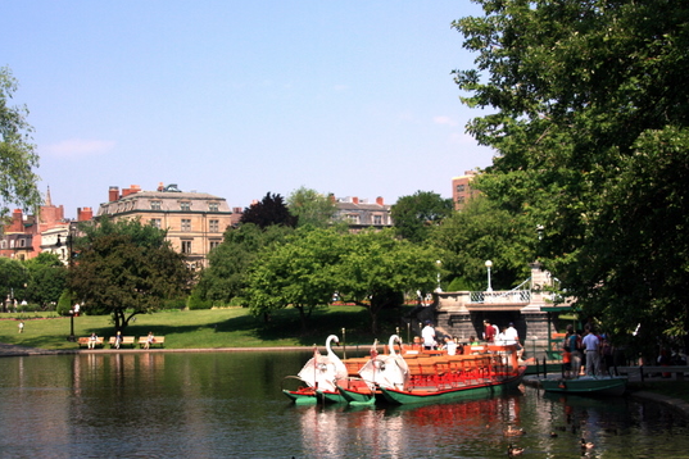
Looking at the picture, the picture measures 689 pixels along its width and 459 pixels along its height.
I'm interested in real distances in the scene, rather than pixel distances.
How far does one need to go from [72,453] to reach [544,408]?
13631 mm

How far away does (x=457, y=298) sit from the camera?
61.9m

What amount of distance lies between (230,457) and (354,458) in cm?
279

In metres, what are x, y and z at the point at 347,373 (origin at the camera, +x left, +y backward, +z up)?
(-0.08, -29.31, -4.70)

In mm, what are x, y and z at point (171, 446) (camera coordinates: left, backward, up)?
(4163, -21518, -5228)

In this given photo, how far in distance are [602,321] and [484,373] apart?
6.97 m

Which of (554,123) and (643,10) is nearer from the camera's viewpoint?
(643,10)

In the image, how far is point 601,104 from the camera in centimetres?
2071

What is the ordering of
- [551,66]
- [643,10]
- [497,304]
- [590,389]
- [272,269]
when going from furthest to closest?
[272,269] → [497,304] → [590,389] → [551,66] → [643,10]

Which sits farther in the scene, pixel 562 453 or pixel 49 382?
pixel 49 382

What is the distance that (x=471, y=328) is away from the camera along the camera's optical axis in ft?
202

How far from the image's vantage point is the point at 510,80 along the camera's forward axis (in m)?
35.6

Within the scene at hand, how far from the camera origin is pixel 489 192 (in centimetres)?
3453

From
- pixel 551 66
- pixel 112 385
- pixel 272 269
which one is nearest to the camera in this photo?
pixel 551 66

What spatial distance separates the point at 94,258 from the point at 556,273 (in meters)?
47.5

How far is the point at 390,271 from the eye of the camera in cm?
6699

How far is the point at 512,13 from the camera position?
3340 cm

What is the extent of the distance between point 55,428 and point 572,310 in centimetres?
1631

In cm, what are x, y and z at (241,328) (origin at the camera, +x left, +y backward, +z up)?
(841, -7365, -815)

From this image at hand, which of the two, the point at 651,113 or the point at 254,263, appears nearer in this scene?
the point at 651,113

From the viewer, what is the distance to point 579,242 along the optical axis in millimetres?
26813

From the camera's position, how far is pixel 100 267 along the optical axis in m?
68.9

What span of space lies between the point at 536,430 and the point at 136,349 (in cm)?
4744
